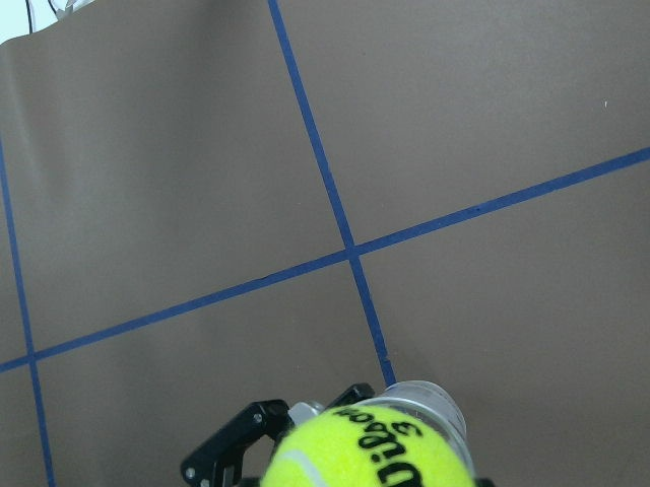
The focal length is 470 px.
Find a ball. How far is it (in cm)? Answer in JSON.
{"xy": [352, 445], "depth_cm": 12.3}
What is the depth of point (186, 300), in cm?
49.6
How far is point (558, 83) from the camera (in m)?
0.411
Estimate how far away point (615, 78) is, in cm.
39.8
